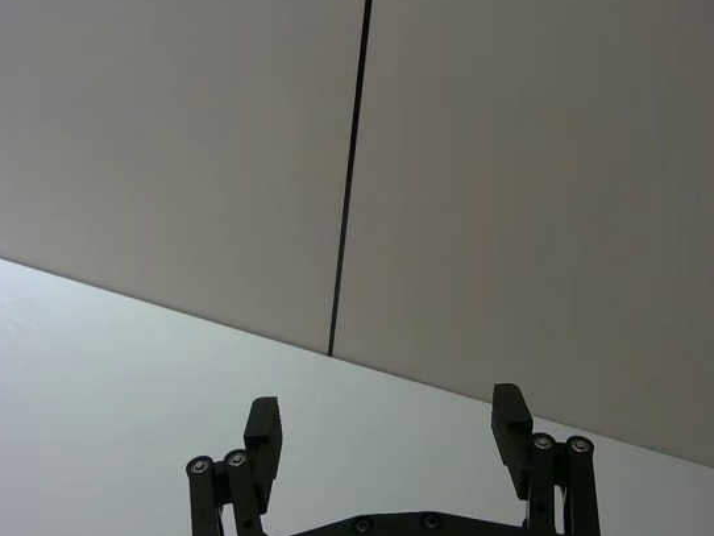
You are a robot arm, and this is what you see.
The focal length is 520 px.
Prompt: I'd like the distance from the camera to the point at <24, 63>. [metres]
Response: 0.412 metres

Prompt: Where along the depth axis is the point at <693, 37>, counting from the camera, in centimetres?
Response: 27.2 centimetres

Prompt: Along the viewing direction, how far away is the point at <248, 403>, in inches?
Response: 16.9 inches

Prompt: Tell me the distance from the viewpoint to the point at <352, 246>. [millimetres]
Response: 415 millimetres

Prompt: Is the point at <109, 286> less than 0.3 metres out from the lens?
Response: no

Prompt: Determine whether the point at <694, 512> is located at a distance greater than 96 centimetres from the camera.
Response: no

